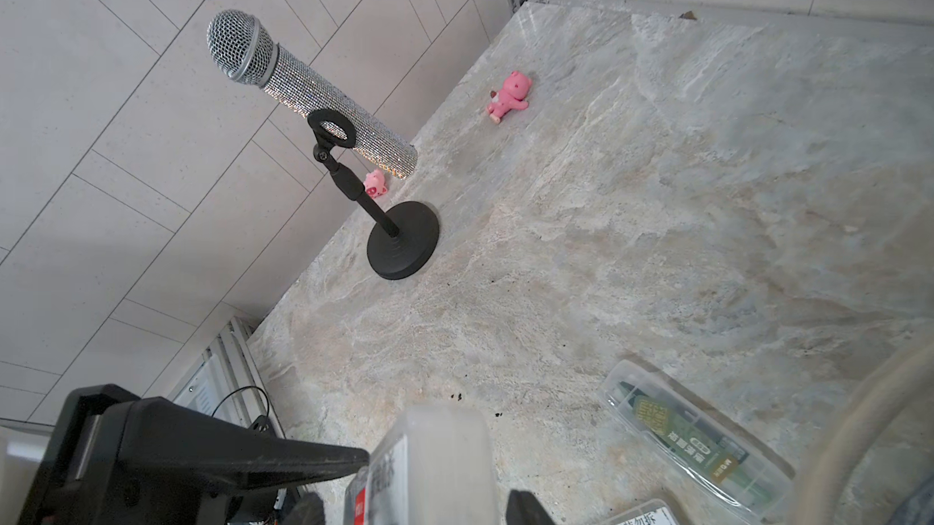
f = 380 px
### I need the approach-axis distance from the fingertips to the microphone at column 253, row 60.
30.5 cm

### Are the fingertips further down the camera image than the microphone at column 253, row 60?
Yes

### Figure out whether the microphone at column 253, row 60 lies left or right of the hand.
Left

